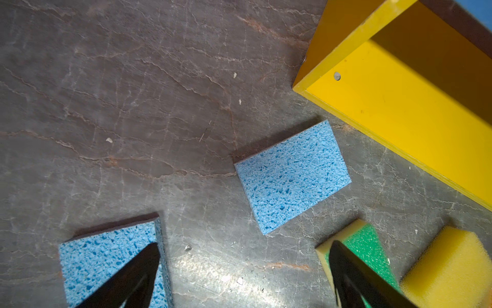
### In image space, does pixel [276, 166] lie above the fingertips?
yes

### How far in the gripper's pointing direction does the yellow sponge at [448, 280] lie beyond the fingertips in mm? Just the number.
57

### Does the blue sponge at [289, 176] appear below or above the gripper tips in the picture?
above

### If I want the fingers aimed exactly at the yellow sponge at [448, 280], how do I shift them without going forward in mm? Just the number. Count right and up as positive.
(+244, -132)

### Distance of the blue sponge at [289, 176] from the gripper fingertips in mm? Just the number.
109

